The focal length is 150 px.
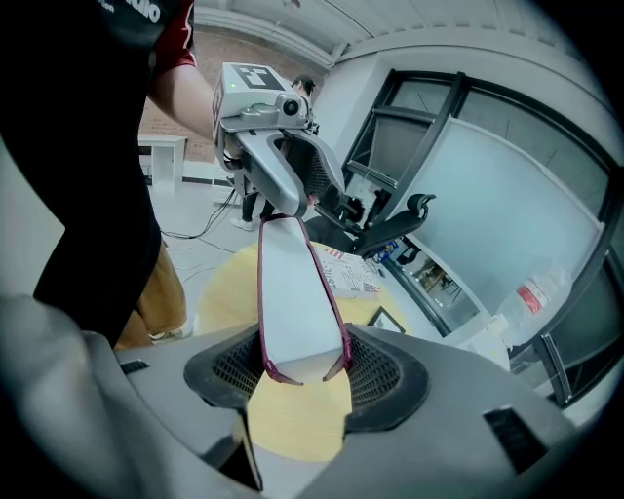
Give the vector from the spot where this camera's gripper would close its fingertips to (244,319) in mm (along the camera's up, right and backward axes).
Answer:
(-89, -122, -161)

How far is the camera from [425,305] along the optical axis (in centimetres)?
111.8

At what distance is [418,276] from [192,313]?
2.084m

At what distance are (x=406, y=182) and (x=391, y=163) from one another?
48.2cm

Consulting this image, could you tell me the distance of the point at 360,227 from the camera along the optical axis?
5.821 feet

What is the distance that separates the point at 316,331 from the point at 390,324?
41.1 cm

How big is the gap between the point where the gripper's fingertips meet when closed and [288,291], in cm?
2.2

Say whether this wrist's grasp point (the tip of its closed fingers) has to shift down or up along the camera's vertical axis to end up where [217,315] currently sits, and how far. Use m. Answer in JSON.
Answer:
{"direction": "down", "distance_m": 0.079}

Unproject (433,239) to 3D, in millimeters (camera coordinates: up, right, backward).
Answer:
(90, 1141, -1099)

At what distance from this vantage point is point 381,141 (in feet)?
4.994

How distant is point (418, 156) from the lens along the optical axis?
1.061 meters

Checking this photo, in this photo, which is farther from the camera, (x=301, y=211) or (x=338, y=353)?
(x=301, y=211)

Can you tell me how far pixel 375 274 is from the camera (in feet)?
4.217

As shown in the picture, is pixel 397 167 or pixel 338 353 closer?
pixel 338 353

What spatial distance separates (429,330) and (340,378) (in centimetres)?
129.4

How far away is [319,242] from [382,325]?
0.829m

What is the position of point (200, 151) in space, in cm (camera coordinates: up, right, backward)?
(156.6, -172.7, -177.7)

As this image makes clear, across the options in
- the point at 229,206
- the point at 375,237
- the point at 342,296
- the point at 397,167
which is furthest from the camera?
the point at 229,206

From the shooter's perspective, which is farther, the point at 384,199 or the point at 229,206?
the point at 229,206

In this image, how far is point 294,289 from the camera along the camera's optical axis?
10.9 centimetres

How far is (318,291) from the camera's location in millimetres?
108

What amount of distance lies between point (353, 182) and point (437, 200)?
1.217 m

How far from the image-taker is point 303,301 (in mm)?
103

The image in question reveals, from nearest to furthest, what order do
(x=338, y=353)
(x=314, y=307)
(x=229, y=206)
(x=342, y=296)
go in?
(x=338, y=353), (x=314, y=307), (x=342, y=296), (x=229, y=206)

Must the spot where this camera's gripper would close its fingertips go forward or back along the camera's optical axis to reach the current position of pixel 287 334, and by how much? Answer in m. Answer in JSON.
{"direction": "back", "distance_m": 0.020}

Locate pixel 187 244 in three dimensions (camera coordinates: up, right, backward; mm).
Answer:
(46, -1123, -1144)

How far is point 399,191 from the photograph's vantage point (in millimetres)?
1282
